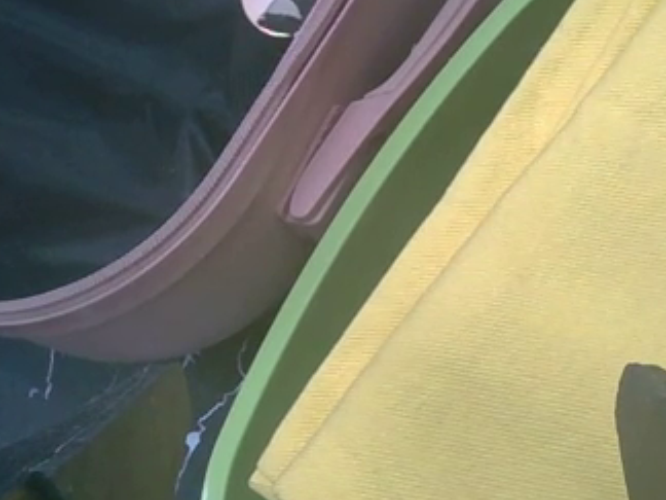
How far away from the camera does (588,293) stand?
0.739ft

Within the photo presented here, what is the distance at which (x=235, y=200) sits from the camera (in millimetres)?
280

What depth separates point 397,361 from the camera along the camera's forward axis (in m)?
0.23

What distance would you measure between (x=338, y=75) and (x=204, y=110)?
10.8 centimetres

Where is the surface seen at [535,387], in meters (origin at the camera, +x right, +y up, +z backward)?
(0.051, -0.035, -0.220)

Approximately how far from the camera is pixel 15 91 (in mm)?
466

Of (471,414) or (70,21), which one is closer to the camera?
(471,414)

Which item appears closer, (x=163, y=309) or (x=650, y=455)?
(x=650, y=455)

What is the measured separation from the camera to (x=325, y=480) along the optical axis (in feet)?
0.73

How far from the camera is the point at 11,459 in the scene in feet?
0.34

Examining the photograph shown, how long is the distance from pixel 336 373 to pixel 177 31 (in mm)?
236

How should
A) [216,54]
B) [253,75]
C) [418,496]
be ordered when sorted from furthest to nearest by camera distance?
[216,54], [253,75], [418,496]

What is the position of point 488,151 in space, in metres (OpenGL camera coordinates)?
(0.046, 0.029, -0.261)

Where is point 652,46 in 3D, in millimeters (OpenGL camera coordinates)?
(88, 56, -240)

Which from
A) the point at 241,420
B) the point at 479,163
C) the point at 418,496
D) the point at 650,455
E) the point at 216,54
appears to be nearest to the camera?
the point at 650,455

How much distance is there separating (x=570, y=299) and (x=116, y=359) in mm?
181

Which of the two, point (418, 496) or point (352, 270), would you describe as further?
point (352, 270)

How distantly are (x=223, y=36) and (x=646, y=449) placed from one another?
0.32 m

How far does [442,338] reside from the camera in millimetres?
229

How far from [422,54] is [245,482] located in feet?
0.51

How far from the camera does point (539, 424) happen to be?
0.22 metres

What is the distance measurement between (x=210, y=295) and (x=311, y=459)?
94 millimetres

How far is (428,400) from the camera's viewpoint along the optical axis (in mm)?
225
